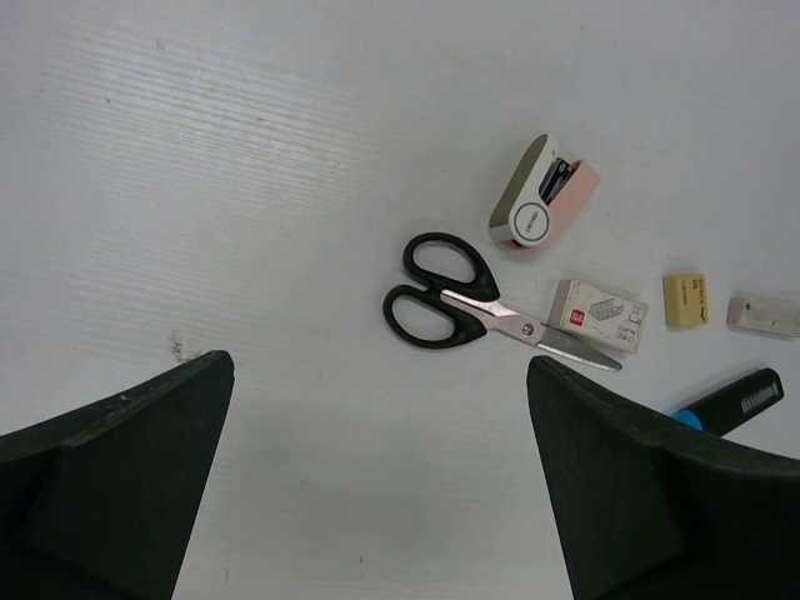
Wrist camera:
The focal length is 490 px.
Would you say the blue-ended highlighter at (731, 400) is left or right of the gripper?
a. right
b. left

a. right

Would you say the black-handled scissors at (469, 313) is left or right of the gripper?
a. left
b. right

b. right

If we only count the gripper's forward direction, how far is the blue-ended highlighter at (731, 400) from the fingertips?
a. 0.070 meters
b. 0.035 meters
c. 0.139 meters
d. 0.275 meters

a. 0.070 meters

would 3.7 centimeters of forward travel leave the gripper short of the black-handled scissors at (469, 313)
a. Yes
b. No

a. Yes

